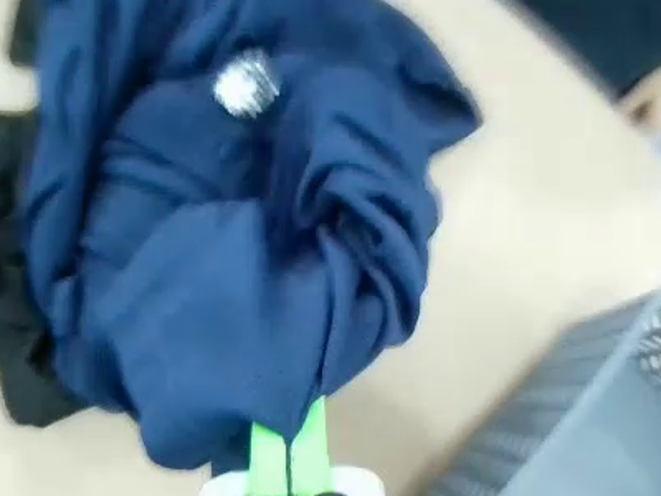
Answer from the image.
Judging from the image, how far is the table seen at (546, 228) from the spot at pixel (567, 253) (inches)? 0.9 inches
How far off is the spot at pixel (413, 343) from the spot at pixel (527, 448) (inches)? 5.0 inches
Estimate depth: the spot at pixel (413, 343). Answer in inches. 15.1 inches
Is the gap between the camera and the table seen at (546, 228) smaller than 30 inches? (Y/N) Y
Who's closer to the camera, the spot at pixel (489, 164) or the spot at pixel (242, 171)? the spot at pixel (242, 171)
